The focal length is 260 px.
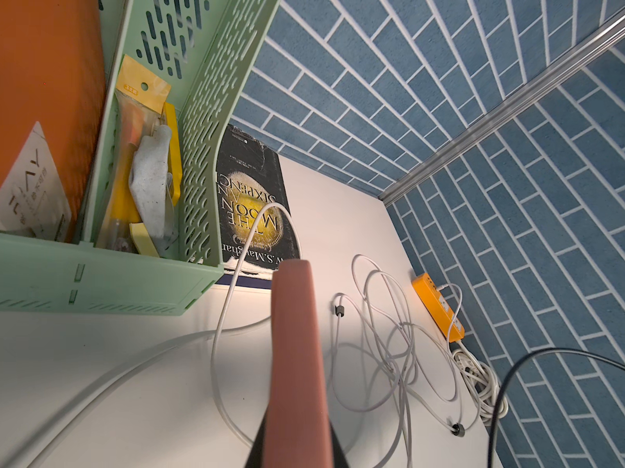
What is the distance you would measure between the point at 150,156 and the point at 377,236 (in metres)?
0.510

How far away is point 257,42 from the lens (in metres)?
0.206

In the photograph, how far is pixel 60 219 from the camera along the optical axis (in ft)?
0.568

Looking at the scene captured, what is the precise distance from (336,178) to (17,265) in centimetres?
61.4

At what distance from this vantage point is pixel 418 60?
1.550ft

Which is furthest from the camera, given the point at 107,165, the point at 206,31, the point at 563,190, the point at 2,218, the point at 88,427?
the point at 563,190

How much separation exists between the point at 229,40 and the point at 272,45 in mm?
137

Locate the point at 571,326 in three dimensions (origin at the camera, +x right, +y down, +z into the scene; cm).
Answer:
(51.7, 17.5, 55.1)

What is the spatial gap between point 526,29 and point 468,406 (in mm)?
673

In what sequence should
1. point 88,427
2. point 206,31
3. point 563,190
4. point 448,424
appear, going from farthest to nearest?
point 563,190
point 448,424
point 206,31
point 88,427

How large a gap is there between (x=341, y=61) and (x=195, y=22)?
22.5cm

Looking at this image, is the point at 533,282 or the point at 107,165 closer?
the point at 107,165

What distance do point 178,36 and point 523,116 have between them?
0.720 meters

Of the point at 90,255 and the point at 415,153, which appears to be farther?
the point at 415,153

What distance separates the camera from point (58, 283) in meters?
0.148

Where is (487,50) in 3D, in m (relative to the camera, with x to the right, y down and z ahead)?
(0.306, -0.302, 0.506)

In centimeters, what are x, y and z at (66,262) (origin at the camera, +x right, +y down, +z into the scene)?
(-13.6, 1.5, 13.5)

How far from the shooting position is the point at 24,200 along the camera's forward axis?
0.425ft

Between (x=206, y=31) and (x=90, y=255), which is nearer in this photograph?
(x=90, y=255)

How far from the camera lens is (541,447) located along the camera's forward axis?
55.8 cm

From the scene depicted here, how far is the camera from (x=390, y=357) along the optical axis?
0.438 m

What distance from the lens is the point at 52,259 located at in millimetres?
131

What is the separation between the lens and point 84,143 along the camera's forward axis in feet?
0.686
